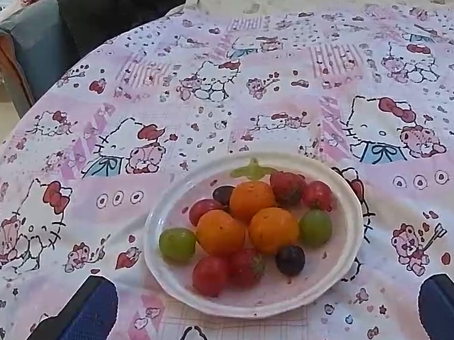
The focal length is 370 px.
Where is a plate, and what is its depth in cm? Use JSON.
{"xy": [277, 295], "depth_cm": 28.7}
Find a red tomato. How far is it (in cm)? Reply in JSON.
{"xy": [210, 273], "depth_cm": 27.9}
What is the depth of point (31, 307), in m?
0.266
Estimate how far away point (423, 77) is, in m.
0.498
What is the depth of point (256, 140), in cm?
42.4
